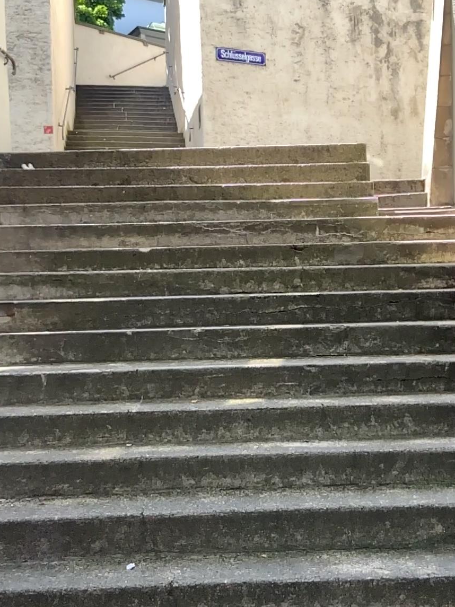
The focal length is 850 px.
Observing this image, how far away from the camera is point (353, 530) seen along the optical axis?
123 inches

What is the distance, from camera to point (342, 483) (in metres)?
3.38

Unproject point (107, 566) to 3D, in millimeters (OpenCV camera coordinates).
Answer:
(-430, 945, 3040)

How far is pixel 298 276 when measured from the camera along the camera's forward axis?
4.95 meters

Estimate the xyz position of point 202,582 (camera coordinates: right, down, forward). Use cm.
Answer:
(-9, 97, 293)

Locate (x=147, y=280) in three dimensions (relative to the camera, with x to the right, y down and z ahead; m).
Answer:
(-0.47, -0.13, 5.00)

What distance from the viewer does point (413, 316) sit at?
14.6 ft

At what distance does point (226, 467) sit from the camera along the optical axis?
3.51 meters

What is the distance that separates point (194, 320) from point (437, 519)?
1.84 meters

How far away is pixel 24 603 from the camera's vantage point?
291 cm

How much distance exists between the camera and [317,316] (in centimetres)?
451

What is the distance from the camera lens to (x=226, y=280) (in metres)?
4.95

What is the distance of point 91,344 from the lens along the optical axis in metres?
4.39
